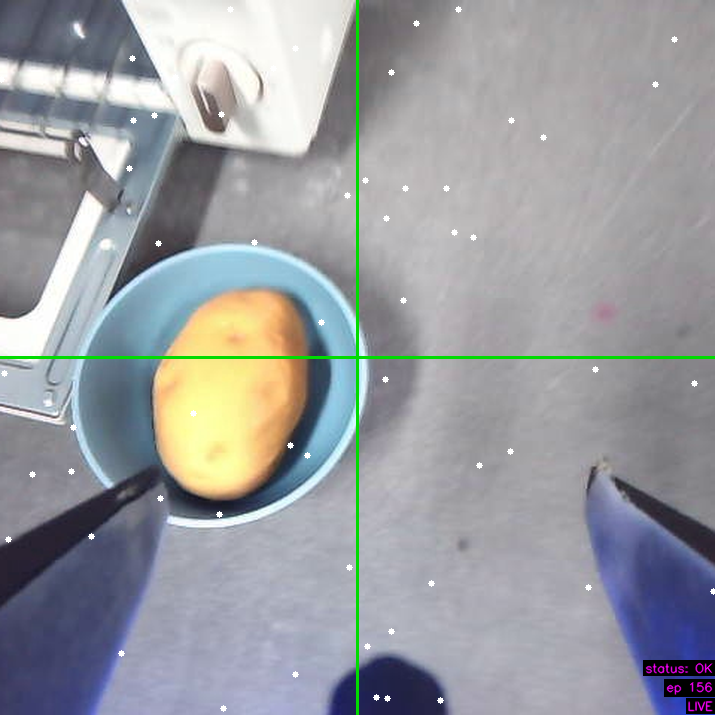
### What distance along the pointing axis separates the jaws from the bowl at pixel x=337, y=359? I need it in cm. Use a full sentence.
The along-axis distance from the fingertips to the bowl at pixel x=337, y=359 works out to 17.0 cm.

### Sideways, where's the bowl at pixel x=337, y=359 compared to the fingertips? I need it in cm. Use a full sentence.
Seen from the wrist camera, the bowl at pixel x=337, y=359 is offset from the fingertips by 1.8 cm to the left.

